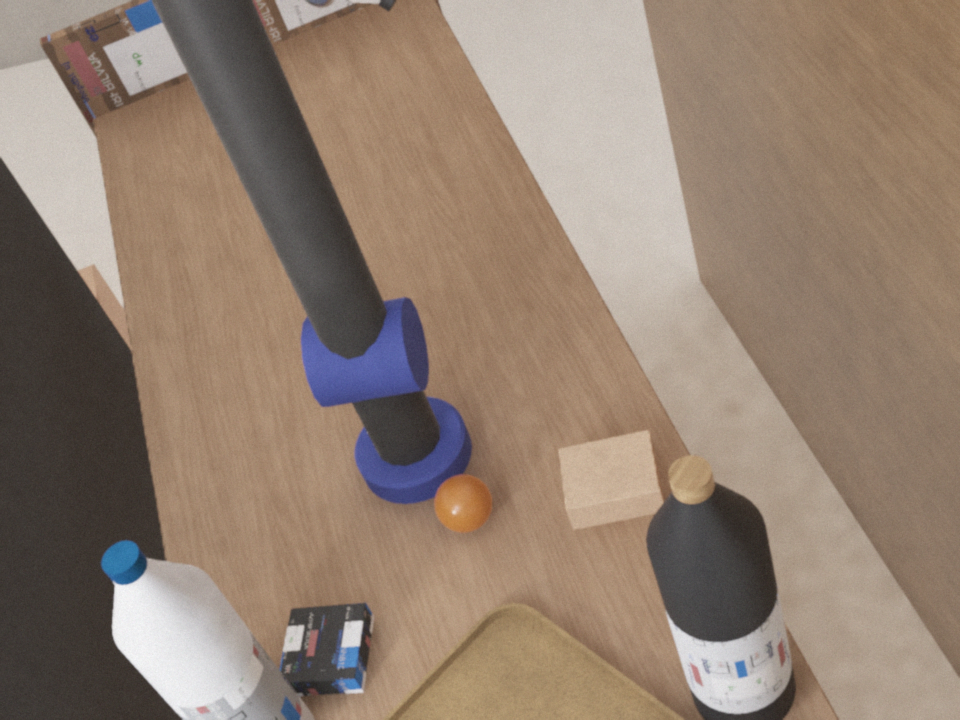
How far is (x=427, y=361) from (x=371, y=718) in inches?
13.43

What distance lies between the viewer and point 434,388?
1.484 meters

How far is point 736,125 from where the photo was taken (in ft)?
6.418

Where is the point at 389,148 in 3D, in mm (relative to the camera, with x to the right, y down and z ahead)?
(-120, -279, 1791)

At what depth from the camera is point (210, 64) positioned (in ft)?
3.380

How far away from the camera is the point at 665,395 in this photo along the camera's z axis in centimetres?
249.7

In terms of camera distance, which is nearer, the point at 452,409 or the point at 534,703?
the point at 534,703

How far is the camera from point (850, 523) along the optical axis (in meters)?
2.218

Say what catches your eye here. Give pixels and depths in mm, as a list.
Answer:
- ball (463, 503): 1304 mm
- box (610, 480): 1296 mm

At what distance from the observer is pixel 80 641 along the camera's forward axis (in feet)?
5.045

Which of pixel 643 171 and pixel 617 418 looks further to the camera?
pixel 643 171

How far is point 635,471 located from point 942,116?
0.437 meters

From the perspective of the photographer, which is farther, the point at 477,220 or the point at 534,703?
the point at 477,220

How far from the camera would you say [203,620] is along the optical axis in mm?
1057

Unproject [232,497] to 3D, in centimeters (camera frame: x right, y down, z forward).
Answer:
(-26.6, 14.8, 145.6)

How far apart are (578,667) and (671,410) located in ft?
4.266

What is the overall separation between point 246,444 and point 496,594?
372mm

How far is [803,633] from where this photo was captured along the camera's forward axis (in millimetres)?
2111
